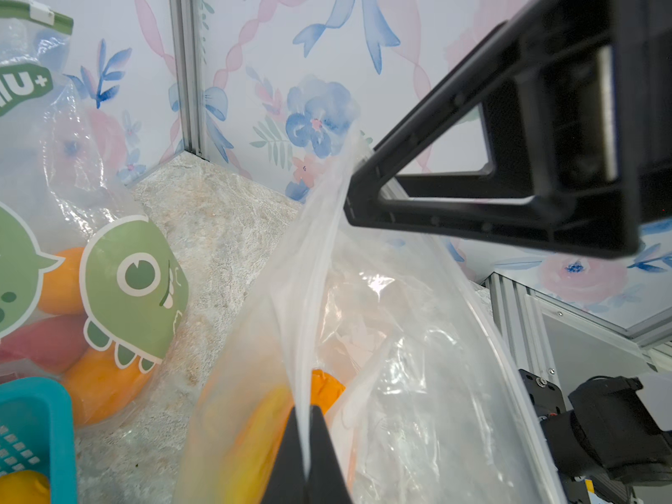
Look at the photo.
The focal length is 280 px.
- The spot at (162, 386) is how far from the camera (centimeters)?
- Around 30.8 cm.
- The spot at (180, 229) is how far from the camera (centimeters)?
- Around 46.0 cm.
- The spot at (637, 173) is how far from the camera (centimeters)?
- Around 8.0 cm.
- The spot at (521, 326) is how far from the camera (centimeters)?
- Around 56.5 cm.
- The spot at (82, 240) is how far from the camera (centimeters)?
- Around 23.5 cm.
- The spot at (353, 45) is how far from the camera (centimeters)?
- Around 46.2 cm.
